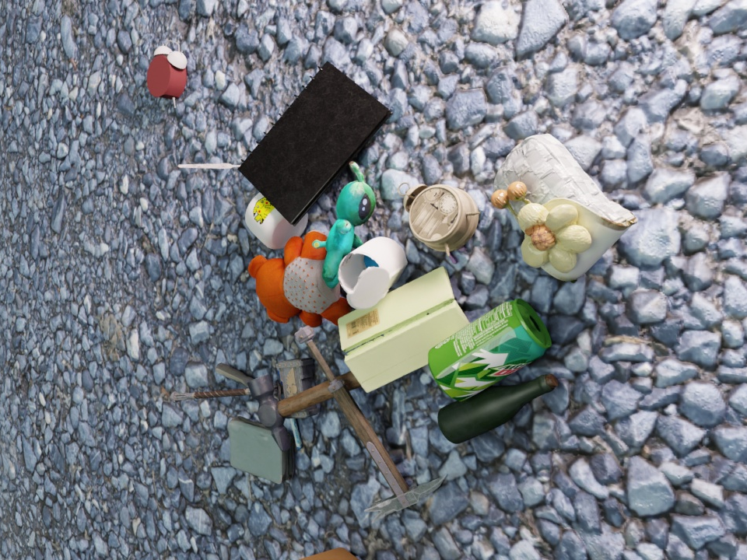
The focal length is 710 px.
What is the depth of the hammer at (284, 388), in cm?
129.4
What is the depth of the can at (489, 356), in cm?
94.0
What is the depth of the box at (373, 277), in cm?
103.9
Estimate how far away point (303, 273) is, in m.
1.14
